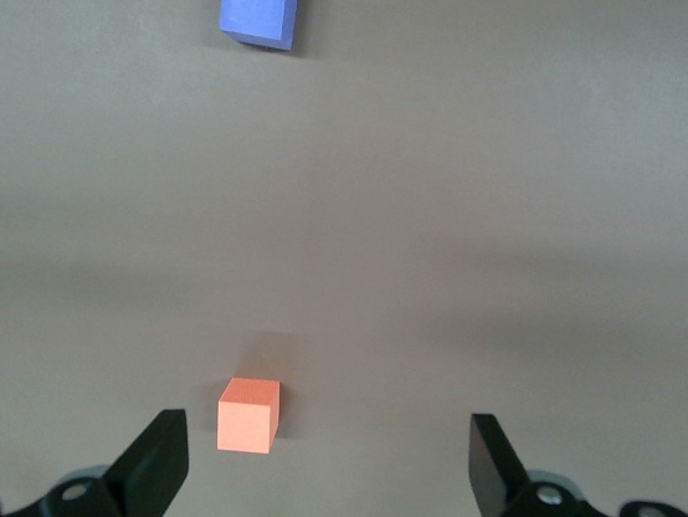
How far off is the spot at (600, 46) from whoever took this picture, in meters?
Estimated at 0.494m.
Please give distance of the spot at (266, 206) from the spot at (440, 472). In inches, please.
That's roughly 16.1in.
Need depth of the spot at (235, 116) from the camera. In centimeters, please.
It's roughly 53.1cm from the lens.
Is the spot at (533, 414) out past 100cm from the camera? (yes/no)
No
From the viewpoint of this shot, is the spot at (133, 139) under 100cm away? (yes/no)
Yes
